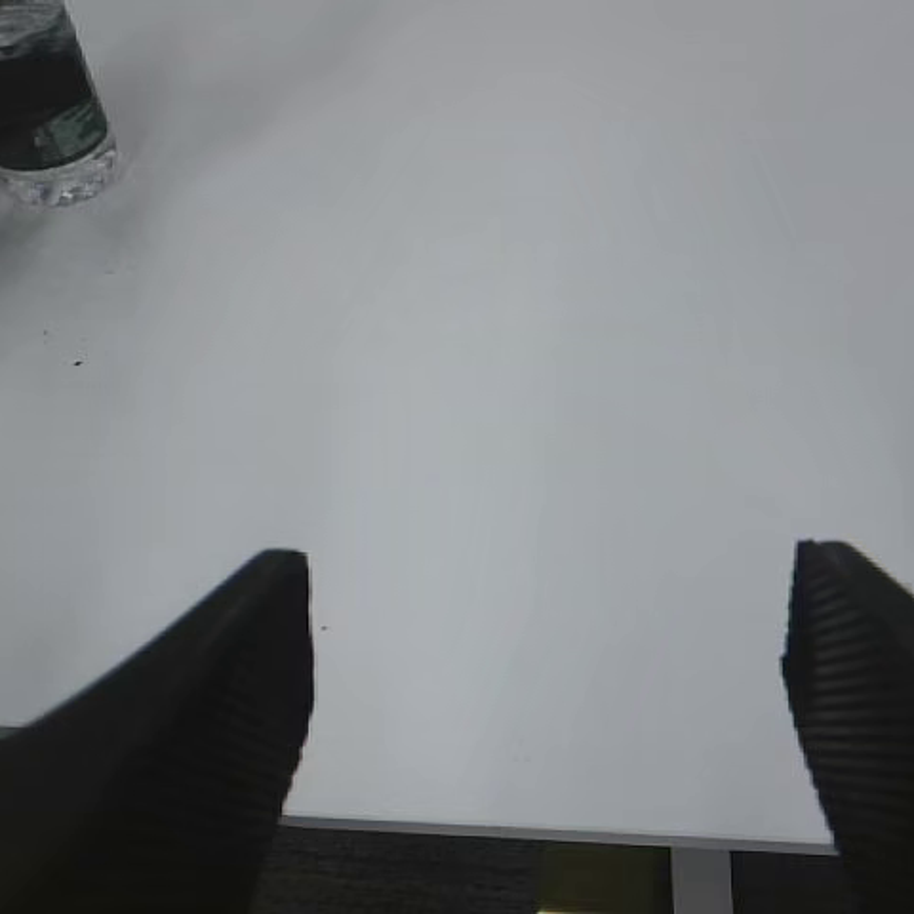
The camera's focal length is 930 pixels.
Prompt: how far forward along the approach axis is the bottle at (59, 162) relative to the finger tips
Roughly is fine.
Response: About 38 cm

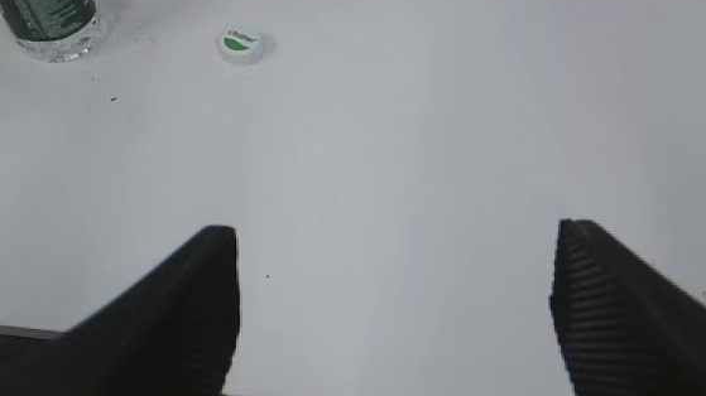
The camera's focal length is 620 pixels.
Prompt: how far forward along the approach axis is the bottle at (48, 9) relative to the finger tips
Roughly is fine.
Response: About 32 cm

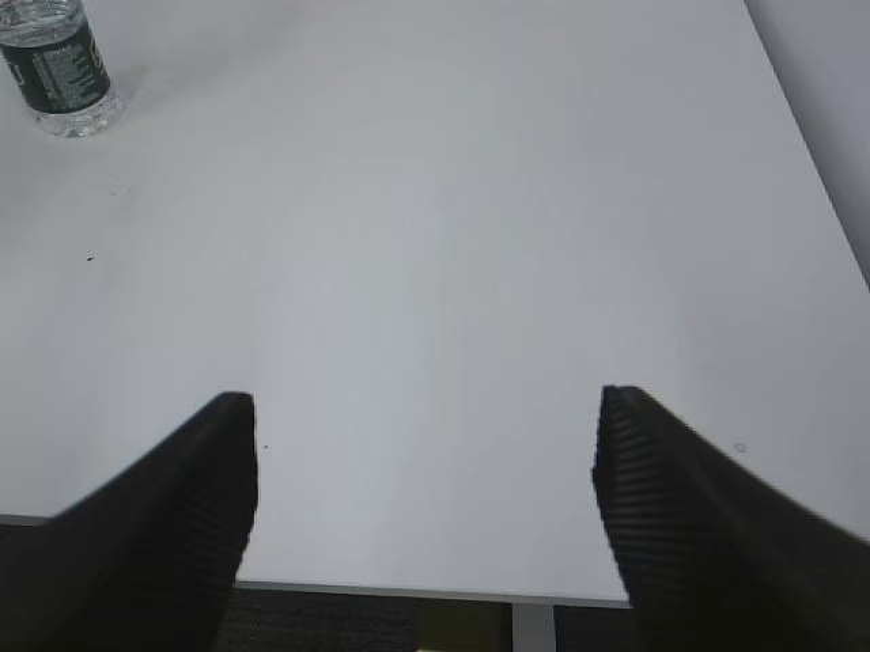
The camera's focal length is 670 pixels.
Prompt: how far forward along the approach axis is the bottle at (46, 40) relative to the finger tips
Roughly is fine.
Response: About 36 cm

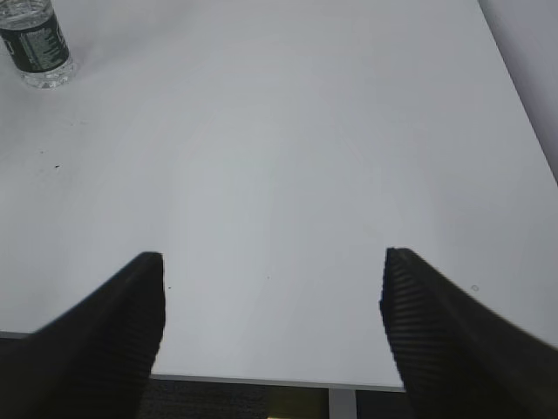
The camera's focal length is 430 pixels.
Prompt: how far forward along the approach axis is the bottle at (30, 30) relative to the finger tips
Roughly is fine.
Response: About 37 cm

